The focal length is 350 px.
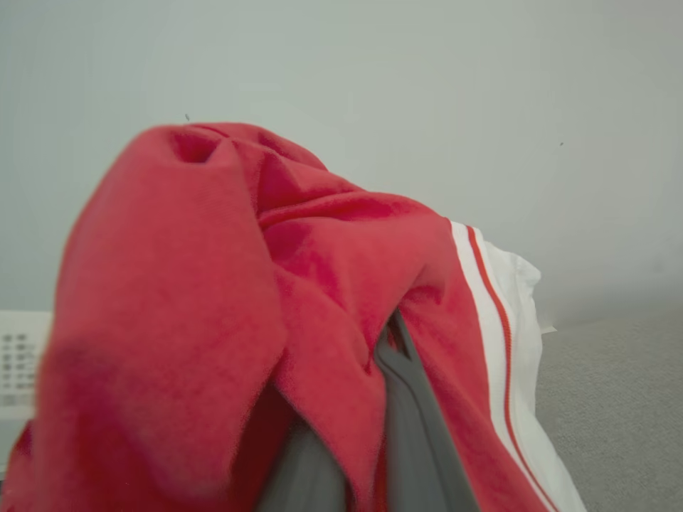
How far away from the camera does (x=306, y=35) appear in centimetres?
41.9

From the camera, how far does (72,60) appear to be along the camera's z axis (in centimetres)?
40.8

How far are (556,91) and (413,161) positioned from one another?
0.22 metres

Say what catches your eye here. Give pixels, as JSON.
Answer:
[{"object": "red garment", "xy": [240, 321]}]

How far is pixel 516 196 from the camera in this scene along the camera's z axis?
516mm

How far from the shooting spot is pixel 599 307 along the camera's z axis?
605 millimetres

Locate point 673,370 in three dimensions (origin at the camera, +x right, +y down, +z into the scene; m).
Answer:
(0.320, 0.109, 0.292)

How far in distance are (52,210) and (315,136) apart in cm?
34.1

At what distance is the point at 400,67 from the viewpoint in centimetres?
43.9

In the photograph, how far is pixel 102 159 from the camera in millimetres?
448

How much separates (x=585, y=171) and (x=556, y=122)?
0.10 metres

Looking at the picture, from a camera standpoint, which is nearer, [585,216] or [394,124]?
[394,124]

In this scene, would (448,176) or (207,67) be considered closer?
(207,67)

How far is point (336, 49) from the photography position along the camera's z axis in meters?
0.43

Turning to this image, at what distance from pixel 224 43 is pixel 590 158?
1.706 feet

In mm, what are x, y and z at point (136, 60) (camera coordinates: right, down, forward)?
(-225, -214, 414)

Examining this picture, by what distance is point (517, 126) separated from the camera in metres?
0.48
